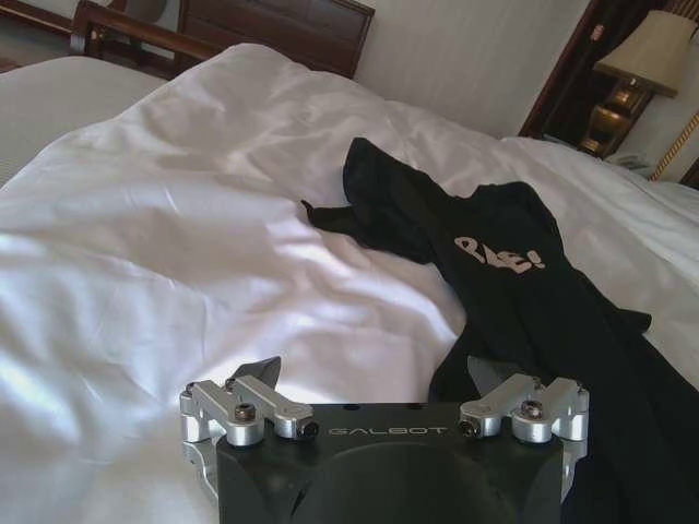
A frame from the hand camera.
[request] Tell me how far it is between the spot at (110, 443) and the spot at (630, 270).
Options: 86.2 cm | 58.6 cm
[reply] 86.2 cm
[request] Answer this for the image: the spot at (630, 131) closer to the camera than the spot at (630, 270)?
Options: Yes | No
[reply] No
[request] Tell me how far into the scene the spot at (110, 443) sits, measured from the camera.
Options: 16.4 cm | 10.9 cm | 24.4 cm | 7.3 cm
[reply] 24.4 cm
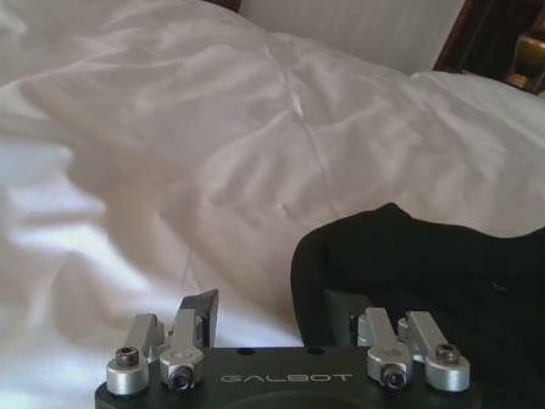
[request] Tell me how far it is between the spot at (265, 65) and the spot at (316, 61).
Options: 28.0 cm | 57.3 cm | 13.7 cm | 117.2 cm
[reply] 28.0 cm
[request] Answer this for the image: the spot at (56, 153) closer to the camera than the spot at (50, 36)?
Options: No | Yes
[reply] Yes
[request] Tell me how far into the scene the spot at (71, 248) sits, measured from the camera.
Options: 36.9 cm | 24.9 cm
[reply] 24.9 cm
